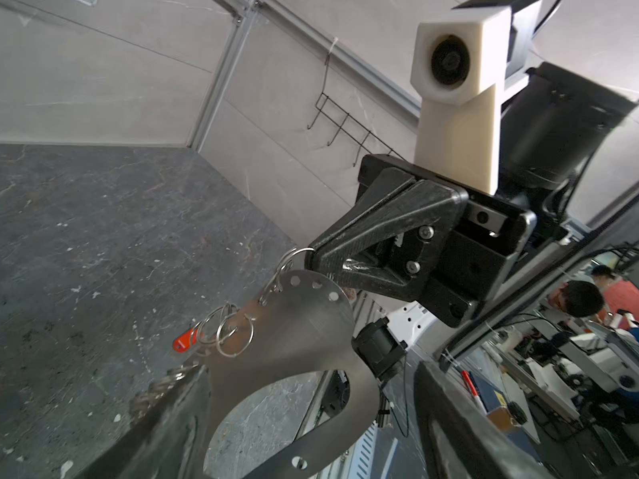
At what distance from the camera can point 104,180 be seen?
552 millimetres

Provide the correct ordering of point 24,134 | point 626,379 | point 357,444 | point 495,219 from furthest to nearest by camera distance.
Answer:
point 626,379
point 24,134
point 357,444
point 495,219

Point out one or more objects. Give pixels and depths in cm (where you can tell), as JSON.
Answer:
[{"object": "red-tagged key", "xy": [184, 342], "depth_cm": 41.6}, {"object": "keyring", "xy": [304, 331]}, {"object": "link chain", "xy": [158, 389]}]

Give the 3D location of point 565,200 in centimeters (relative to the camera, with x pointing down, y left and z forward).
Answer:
(-3.3, -21.7, 24.0)

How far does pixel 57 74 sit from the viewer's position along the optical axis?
0.494 meters

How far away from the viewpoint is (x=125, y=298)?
0.412m

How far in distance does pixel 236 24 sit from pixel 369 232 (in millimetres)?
890

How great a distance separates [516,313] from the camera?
27.41 inches

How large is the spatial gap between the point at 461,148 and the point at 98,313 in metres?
0.474

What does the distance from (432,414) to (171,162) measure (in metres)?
0.840

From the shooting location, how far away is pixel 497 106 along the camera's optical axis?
124mm

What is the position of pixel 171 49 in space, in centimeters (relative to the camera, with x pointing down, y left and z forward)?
(-44.8, 37.3, 64.6)

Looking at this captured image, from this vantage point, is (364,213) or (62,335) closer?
(364,213)

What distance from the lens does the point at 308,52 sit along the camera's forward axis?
726 mm

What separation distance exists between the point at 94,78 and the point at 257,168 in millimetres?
443

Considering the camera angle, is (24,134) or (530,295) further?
(530,295)

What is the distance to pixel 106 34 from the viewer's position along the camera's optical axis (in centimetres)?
51.6

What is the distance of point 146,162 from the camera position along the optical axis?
2.226ft
